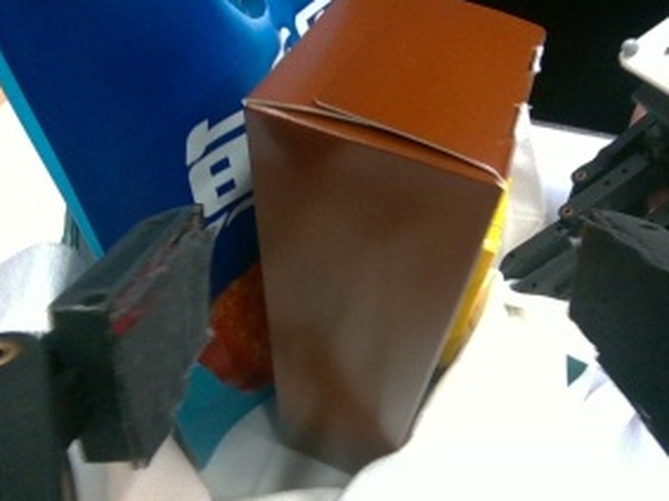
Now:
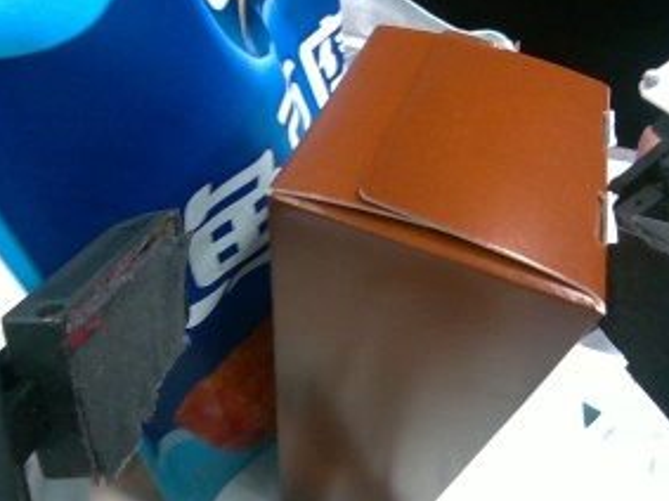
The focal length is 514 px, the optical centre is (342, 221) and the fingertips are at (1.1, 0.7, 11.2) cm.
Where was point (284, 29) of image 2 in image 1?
out of view
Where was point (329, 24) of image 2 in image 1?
out of view
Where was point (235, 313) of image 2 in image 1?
[233, 248]
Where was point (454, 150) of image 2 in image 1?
[400, 70]
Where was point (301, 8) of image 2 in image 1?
out of view
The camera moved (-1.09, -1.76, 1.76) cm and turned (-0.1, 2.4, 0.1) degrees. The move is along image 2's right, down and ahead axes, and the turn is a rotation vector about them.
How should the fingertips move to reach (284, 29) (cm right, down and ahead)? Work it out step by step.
Match in image 1: out of view, so can't triangulate
Depth: about 15.2 cm
Right of the camera = (x - centre x) * depth / focal length = (284 - 342) * 15.2 / 514 = -1.7 cm
Down from the camera = (y - centre y) * depth / focal length = (29 - 221) * 15.2 / 514 = -5.7 cm
From the fingertips = (right, down, depth) - fingertips = (-1.7, -5.7, 15.2) - (1.1, 0.7, 11.2) = (-2.8, -6.4, 4.0) cm
Between the fingers? no
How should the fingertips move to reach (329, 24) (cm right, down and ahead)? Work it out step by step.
Match in image 1: out of view, so can't triangulate
Depth: about 17.3 cm
Right of the camera = (x - centre x) * depth / focal length = (329 - 342) * 17.3 / 514 = -0.4 cm
Down from the camera = (y - centre y) * depth / focal length = (24 - 221) * 17.3 / 514 = -6.6 cm
From the fingertips = (right, down, depth) - fingertips = (-0.4, -6.6, 17.3) - (1.1, 0.7, 11.2) = (-1.5, -7.3, 6.1) cm
Between the fingers? no
